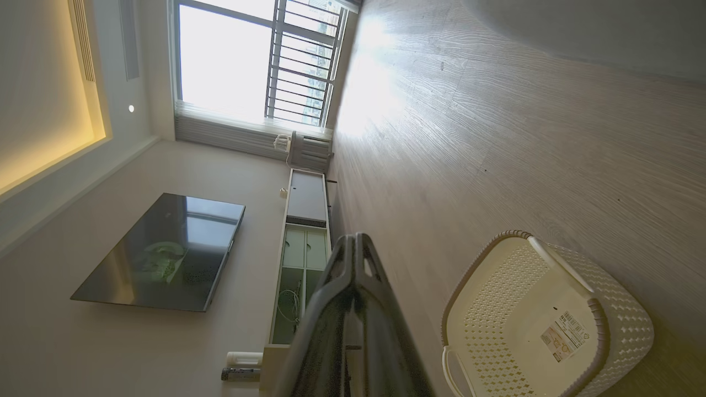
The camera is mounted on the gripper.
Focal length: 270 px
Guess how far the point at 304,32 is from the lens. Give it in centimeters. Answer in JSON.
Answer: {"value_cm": 351.5}
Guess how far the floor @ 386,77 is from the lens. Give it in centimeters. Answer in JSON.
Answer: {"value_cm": 173.1}
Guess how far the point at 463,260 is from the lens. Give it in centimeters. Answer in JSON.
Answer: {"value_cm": 77.1}
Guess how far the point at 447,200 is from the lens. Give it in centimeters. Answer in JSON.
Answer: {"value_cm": 88.9}
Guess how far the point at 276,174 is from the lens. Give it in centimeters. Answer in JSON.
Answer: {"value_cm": 342.4}
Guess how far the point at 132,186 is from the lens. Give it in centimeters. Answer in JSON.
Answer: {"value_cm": 270.5}
